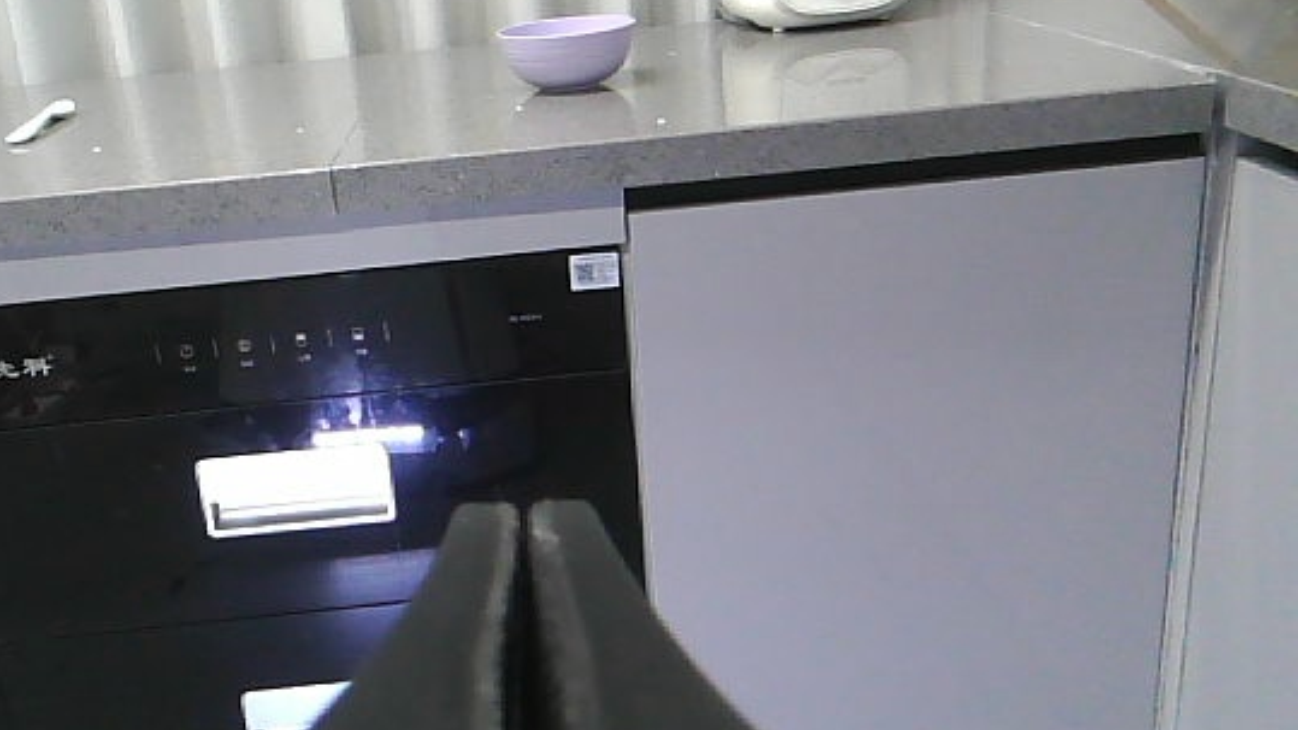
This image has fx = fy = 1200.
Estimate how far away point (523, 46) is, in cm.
111.7
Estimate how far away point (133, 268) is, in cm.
97.2
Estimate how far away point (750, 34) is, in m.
1.377
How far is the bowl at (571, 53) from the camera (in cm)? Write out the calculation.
True size ≈ 11.6 cm
Endpoints: (506, 59), (629, 48)
Size in the image = √((629 - 506)² + (59 - 48)²) = 123 px
Depth = focal length · true size / size in the image = 1200 · 11.6 / 123 = 113.2 cm
